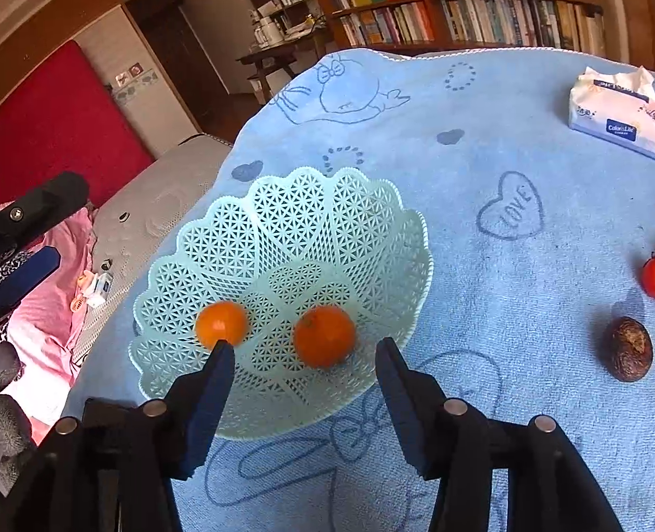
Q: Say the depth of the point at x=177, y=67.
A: 414.8 centimeters
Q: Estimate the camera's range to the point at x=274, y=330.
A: 23.3 centimeters
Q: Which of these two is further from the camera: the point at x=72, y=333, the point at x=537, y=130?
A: The point at x=72, y=333
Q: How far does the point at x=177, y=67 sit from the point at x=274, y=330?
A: 571.0 centimeters
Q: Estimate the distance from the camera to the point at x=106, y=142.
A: 243.5 centimeters
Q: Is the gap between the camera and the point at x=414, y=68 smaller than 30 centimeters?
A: No
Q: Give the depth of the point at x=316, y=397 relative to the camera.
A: 17.8 centimeters
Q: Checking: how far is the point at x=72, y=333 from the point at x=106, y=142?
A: 238.6 centimeters
